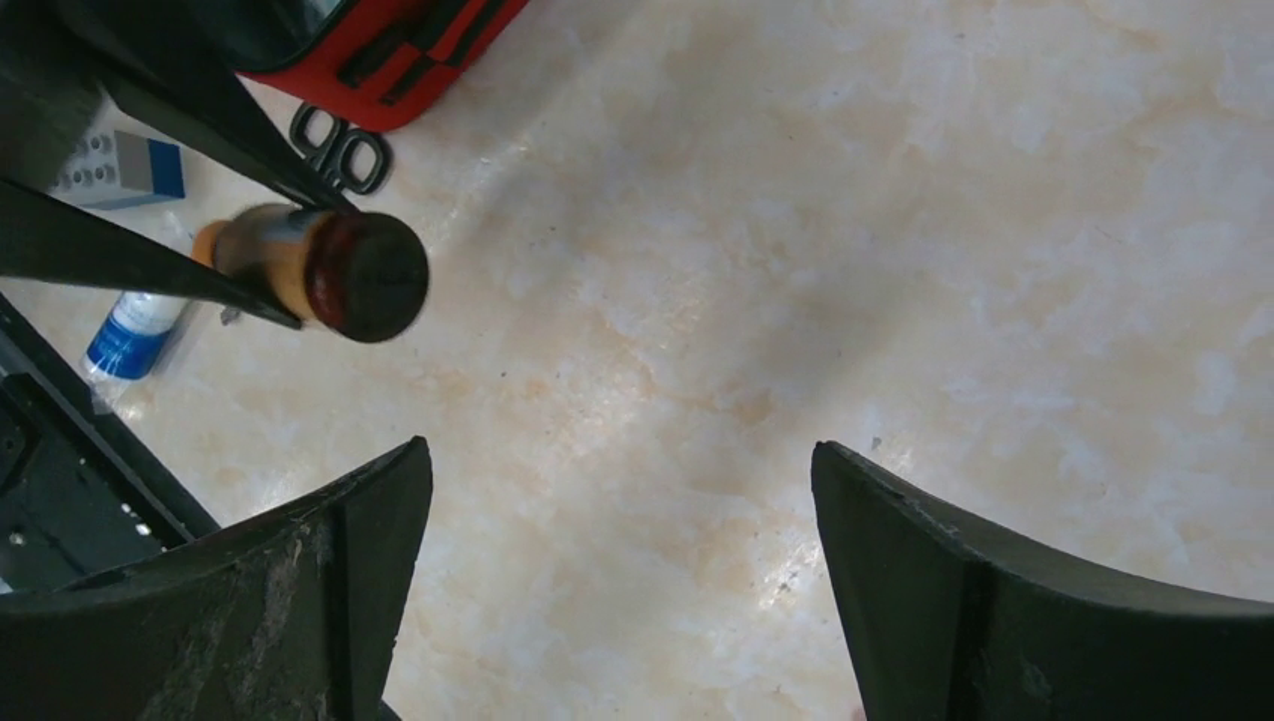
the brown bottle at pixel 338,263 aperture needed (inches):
1.4
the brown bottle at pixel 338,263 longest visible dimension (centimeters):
7.0
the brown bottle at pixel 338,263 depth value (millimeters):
203
